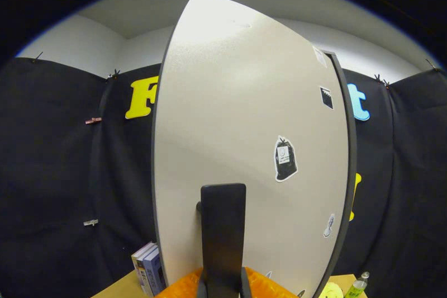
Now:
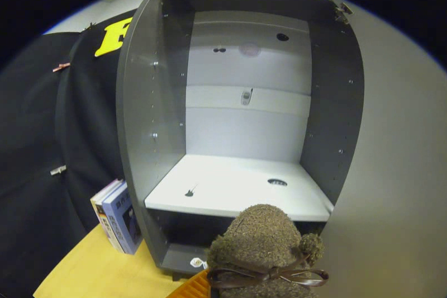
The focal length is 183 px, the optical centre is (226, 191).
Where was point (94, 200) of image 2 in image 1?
[135, 256]
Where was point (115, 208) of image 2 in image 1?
[153, 264]
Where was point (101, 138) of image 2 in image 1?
[135, 201]
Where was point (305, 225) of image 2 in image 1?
hidden
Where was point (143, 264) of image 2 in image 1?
out of view
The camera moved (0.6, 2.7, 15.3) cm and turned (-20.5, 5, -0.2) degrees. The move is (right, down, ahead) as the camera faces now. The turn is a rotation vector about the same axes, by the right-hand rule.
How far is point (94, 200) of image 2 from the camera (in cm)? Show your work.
In image 1: (135, 256)
Lens distortion: too large to triangulate
Depth by eye ≈ 42.9 cm
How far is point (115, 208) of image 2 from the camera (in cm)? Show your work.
In image 1: (153, 264)
Lens distortion: too large to triangulate
Depth by eye ≈ 44.6 cm
